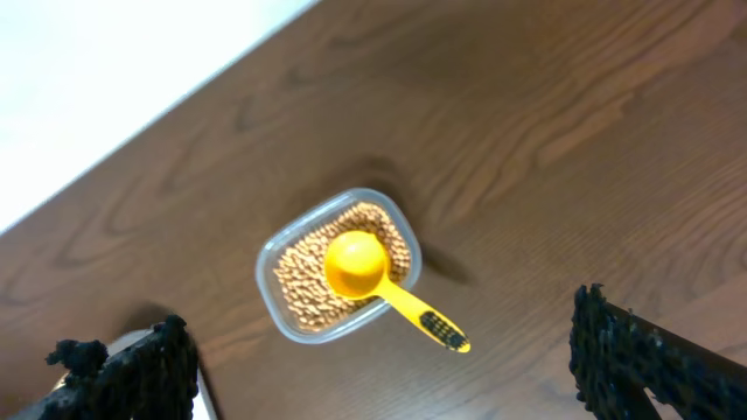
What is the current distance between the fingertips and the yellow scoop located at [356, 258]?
281 millimeters
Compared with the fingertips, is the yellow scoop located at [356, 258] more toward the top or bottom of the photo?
top
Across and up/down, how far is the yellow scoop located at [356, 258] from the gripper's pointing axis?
15 millimeters to the left / 130 millimeters down
